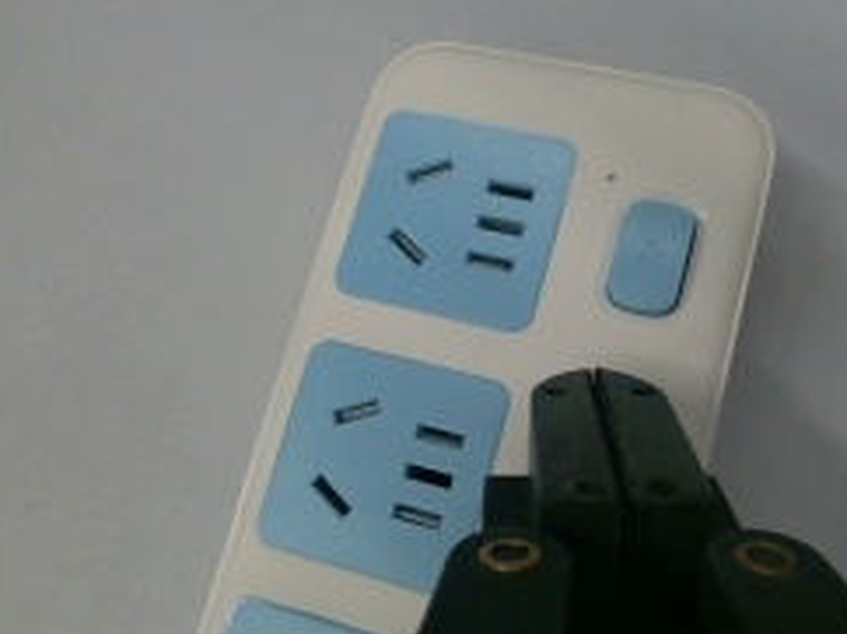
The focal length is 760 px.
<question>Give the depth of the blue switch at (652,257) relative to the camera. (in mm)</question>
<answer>118</answer>
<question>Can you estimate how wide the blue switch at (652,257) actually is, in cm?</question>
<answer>1.2</answer>
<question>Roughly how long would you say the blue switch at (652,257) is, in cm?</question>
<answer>1.8</answer>
